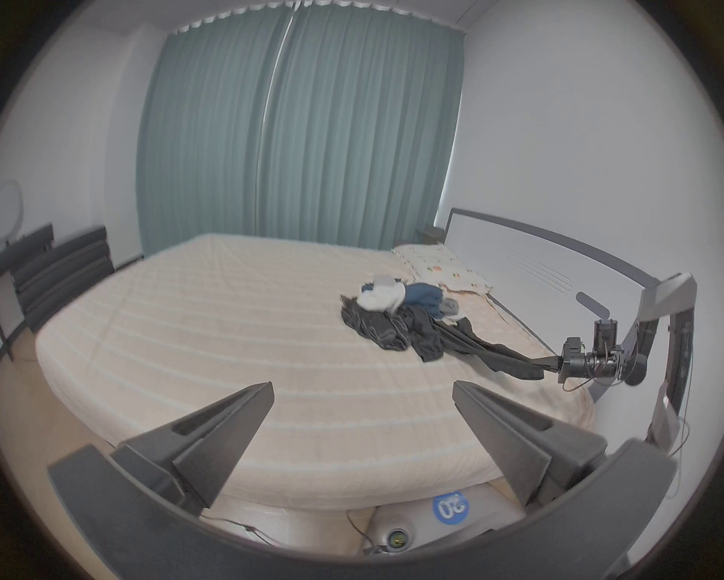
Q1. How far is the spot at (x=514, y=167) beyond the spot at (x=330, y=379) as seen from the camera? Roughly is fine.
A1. 15 inches

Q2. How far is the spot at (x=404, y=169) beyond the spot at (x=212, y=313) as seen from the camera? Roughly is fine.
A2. 41 inches

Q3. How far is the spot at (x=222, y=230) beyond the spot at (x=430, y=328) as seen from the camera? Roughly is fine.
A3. 41 inches

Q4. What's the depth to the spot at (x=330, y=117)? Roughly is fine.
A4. 51 inches

